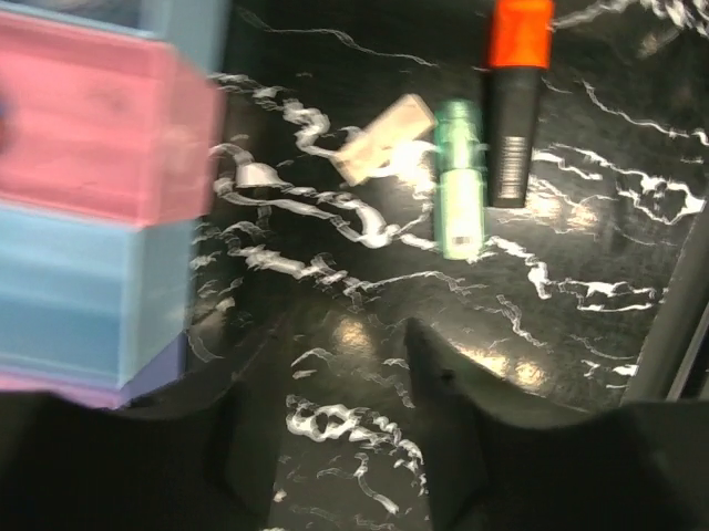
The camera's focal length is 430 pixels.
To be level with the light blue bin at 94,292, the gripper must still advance 2.9 inches.
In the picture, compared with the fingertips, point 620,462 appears lower.
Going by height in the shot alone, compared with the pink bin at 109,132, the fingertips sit lower.
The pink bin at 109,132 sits 7.5 inches from the gripper's fingertips.
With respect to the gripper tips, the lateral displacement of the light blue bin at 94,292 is 6.2 inches left.
